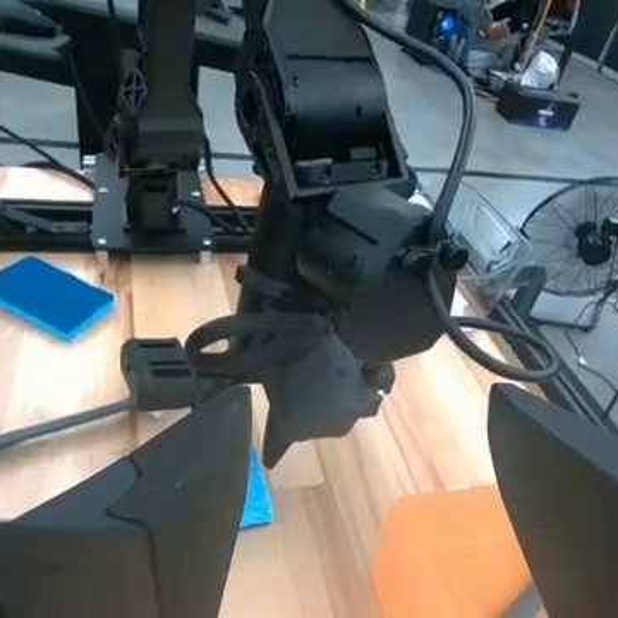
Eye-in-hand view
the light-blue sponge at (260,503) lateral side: left
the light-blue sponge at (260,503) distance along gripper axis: 8.8 in
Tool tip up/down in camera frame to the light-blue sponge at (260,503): down
